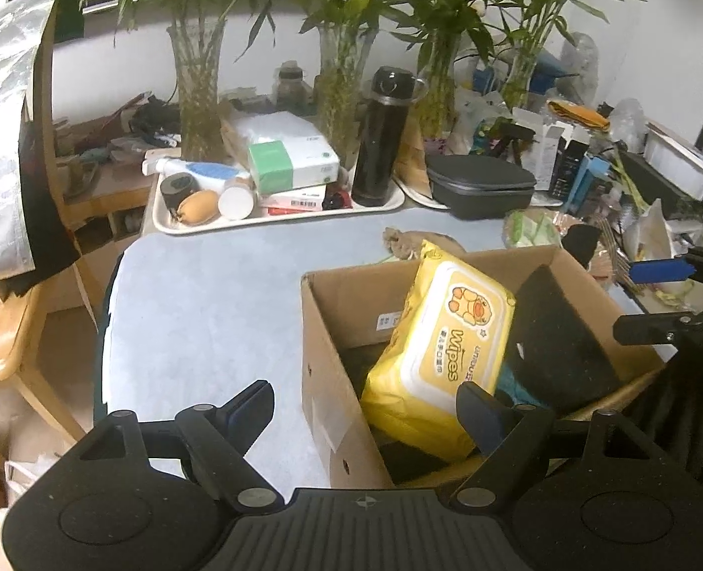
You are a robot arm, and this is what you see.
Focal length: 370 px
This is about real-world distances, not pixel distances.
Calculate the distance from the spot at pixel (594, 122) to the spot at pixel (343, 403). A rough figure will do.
roughly 40 inches
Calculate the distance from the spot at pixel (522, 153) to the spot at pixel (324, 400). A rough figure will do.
roughly 30 inches
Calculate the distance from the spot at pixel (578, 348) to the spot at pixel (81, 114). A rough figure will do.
roughly 53 inches
